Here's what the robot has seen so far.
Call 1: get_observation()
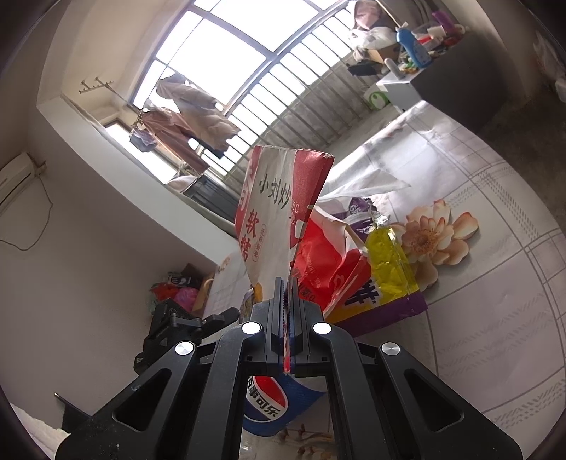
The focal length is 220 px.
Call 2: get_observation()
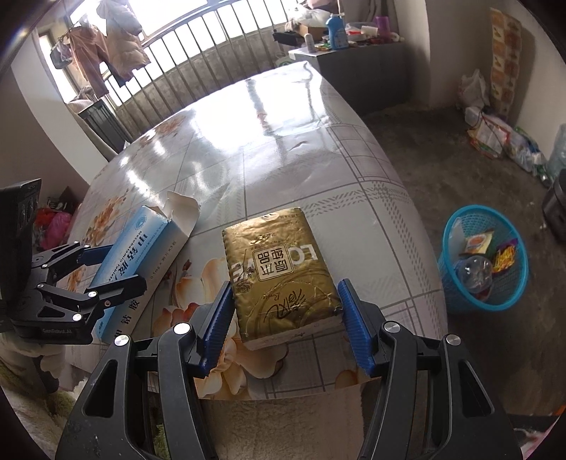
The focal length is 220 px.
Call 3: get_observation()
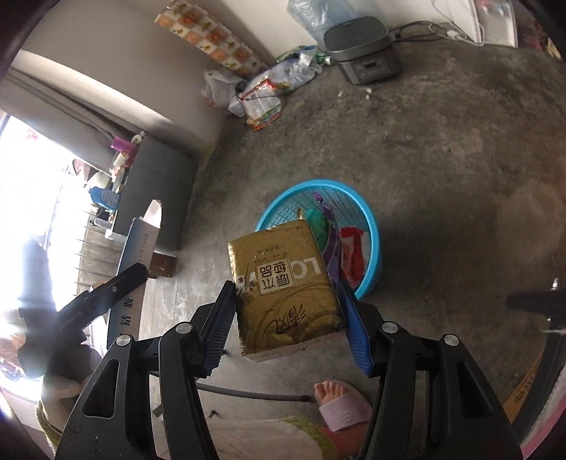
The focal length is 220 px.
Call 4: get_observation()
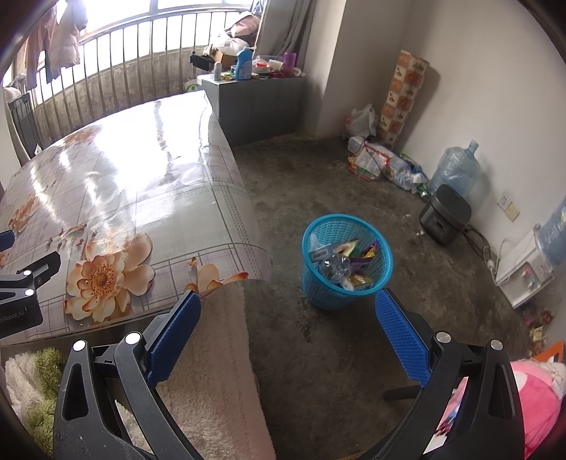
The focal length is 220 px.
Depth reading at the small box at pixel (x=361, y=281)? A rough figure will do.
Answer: Roughly 51 centimeters
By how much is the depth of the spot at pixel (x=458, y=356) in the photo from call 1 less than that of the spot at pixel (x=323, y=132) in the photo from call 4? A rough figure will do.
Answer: 121 centimeters
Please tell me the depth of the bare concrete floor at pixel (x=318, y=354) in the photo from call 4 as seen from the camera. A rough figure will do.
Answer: Roughly 55 centimeters
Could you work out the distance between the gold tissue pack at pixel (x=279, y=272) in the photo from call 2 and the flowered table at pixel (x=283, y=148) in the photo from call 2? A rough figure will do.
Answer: Roughly 15 centimeters
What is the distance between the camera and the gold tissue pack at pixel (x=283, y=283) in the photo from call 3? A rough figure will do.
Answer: Roughly 11 centimeters
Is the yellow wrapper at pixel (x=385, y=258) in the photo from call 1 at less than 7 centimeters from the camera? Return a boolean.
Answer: False
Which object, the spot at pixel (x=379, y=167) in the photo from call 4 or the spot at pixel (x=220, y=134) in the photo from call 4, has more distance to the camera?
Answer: The spot at pixel (x=379, y=167) in the photo from call 4
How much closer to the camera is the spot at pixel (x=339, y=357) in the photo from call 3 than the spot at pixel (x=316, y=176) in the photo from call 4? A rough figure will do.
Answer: 60 centimeters
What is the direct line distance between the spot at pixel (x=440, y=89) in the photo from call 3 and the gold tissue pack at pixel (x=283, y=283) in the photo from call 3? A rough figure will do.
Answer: Roughly 74 centimeters
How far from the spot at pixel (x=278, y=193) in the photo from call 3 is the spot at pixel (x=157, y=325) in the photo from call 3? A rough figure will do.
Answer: Roughly 105 centimeters
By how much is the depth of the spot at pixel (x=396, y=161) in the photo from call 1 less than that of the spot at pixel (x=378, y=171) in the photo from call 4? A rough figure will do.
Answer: 84 centimeters
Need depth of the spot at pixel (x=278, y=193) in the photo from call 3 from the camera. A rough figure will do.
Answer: Roughly 70 centimeters
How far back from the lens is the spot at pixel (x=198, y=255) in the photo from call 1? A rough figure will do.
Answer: Roughly 126 centimeters
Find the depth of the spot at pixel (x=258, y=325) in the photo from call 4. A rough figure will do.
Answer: Roughly 58 centimeters
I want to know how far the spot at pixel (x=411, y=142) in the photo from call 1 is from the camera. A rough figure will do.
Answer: Roughly 28 centimeters
